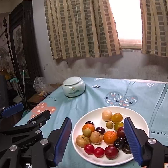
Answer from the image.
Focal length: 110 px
24 centimetres wide hole, the pale green lidded ceramic jar at pixel [73, 85] pass or not

Yes.

distance camera the white plate at pixel [138, 118]
[cm]

38.8 centimetres.

Tell me the distance from the viewpoint to the pale green lidded ceramic jar at pixel [73, 85]. [cm]

61.1 centimetres.

